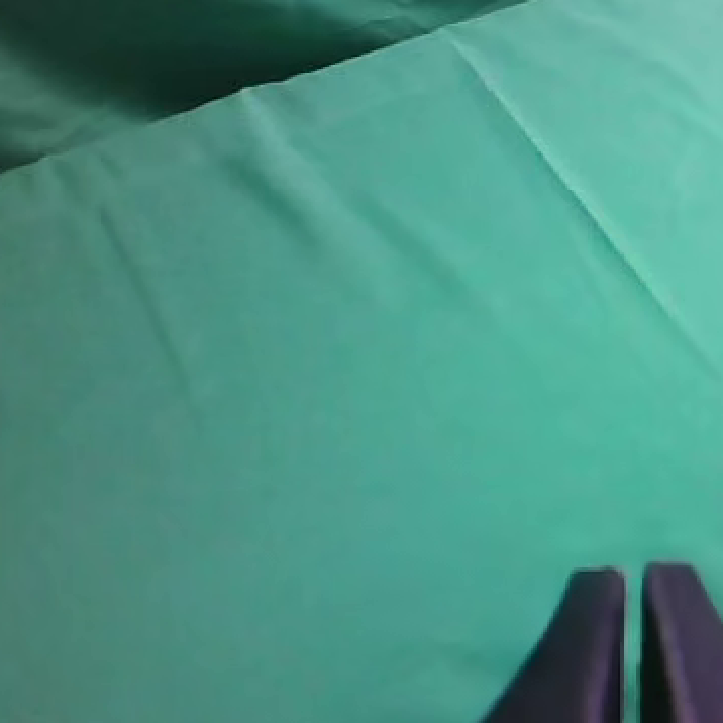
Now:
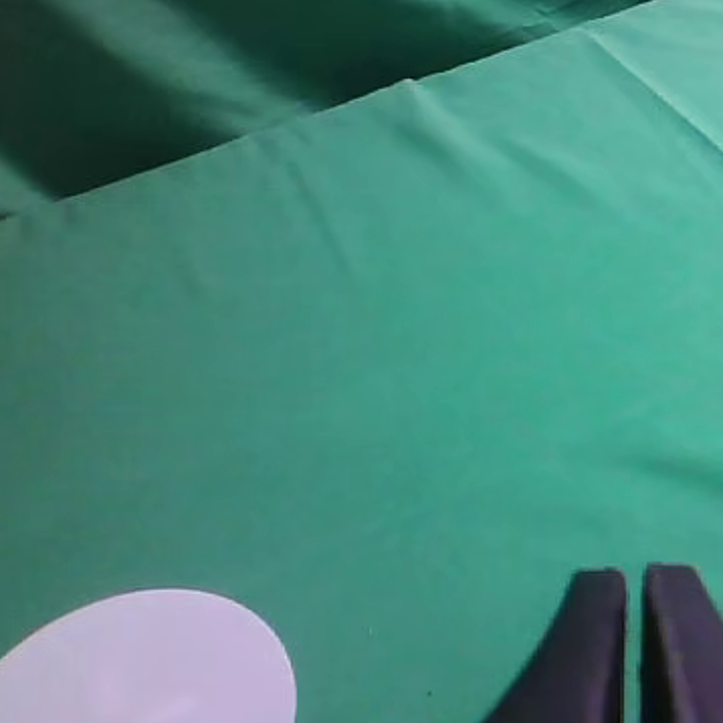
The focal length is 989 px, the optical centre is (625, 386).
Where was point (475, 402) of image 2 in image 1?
[344, 581]
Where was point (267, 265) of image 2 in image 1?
[78, 367]
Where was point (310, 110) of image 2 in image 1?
[123, 118]
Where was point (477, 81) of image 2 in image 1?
[327, 105]
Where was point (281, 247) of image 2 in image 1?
[94, 340]
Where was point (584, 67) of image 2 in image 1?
[454, 98]
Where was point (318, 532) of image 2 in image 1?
out of view
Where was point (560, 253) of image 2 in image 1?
[434, 371]
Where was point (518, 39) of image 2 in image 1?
[375, 38]
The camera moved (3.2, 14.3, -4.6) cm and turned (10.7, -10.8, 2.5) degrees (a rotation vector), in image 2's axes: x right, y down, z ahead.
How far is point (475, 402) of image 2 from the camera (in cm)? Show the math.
Match in image 1: (344, 581)
Lens distortion: small
Corrected for the turn = (344, 581) rotated by (-10.7, 10.8, -2.5) degrees = (541, 781)
Shift in y = 781 - 402 = 379 px
Pixels from centre = 781 - 386 = 395 px
Depth = (focal length · move down - pixels from centre · move ahead) / shift = (989 · 14.3 - 395 · (-4.6)) / 379 = (14142.7 - (-1817)) / 379 = 15959.7 / 379 = 42.1 cm
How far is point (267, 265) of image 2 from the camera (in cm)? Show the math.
Match in image 1: (78, 367)
Lens distortion: small
Corrected for the turn = (78, 367) rotated by (-10.7, 10.8, -2.5) degrees = (299, 566)
Shift in y = 566 - 265 = 301 px
Pixels from centre = 566 - 386 = 180 px
Depth = (focal length · move down - pixels from centre · move ahead) / shift = (989 · 14.3 - 180 · (-4.6)) / 301 = (14142.7 - (-828)) / 301 = 14970.7 / 301 = 49.7 cm
